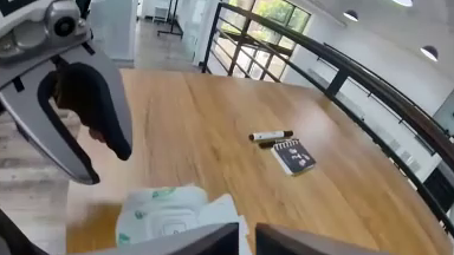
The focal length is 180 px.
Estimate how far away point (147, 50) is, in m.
2.42
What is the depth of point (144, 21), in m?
3.50
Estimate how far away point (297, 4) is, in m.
4.25
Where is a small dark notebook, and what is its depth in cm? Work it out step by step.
Location: (292, 155)
Edge pixels: (283, 141), (303, 171)
Size in the image = √((303 - 283)² + (171 - 141)²) = 36 px
Real size ≈ 8.8 cm
Depth = focal length · real size / size in the image = 180 · 8.8 / 36 = 44.0 cm
